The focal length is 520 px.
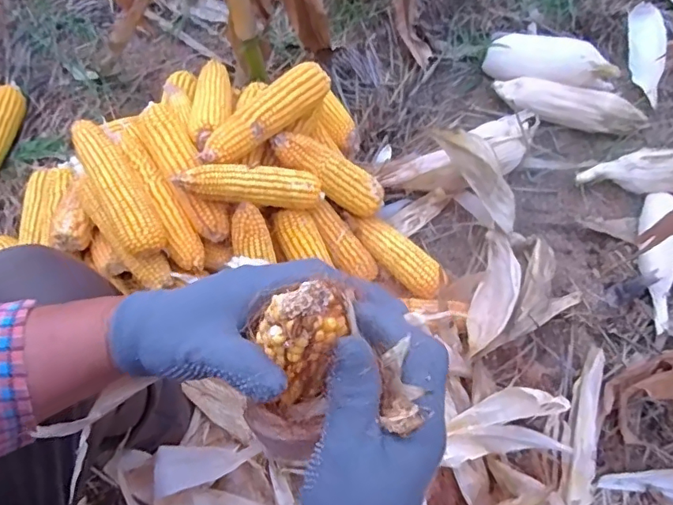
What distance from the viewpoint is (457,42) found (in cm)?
103.7

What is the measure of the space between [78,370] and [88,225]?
1.602ft

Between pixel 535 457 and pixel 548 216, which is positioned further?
pixel 548 216

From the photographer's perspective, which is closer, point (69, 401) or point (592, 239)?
point (69, 401)

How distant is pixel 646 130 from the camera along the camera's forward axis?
0.938 meters

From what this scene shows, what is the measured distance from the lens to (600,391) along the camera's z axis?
73.7 cm

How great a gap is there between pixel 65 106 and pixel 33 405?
85.4cm

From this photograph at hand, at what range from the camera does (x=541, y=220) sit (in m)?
0.896

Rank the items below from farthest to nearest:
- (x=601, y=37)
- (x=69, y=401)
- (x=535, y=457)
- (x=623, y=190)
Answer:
(x=601, y=37)
(x=623, y=190)
(x=535, y=457)
(x=69, y=401)

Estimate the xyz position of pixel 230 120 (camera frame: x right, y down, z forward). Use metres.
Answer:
(-0.143, -0.177, 0.704)

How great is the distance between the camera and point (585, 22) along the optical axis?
101.0cm

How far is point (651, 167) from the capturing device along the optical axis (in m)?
0.858

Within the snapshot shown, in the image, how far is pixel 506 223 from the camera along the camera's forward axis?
80.2 cm

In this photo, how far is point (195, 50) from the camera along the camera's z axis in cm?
101.8

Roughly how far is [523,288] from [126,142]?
601 mm

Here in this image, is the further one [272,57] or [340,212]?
[272,57]

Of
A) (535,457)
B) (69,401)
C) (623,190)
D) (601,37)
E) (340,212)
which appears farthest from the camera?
(601,37)

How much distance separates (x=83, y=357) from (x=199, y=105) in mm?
537

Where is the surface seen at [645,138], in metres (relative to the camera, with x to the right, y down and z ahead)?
(0.550, -0.202, 0.934)

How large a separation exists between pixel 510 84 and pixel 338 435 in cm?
87.5

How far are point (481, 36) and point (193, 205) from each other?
2.275ft

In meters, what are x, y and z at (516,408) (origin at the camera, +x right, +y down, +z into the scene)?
(0.212, 0.184, 0.608)

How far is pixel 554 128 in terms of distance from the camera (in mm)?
944
